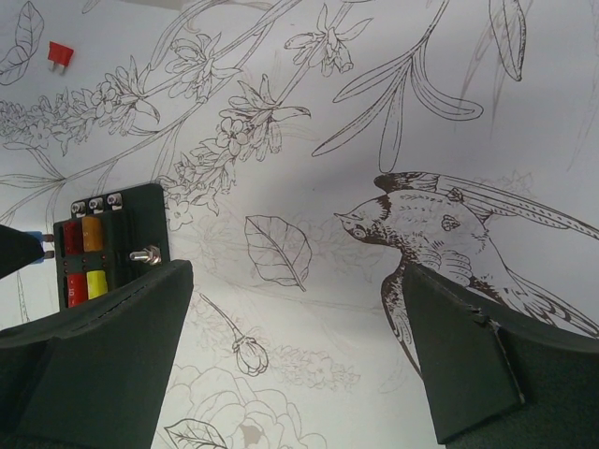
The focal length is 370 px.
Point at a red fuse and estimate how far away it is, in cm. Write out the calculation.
Pixel: (73, 233)
Edge pixels: (73, 221), (73, 253)
Size in pixels = 253 − 221 = 32 px
Physical size ≈ 1.9 cm
Depth = focal length × physical size / size in pixels = 370 × 1.9 / 32 = 22.0 cm
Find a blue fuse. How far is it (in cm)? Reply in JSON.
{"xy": [42, 238], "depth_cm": 21.2}
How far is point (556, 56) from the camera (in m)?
0.157
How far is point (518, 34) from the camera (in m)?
0.162
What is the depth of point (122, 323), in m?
0.092
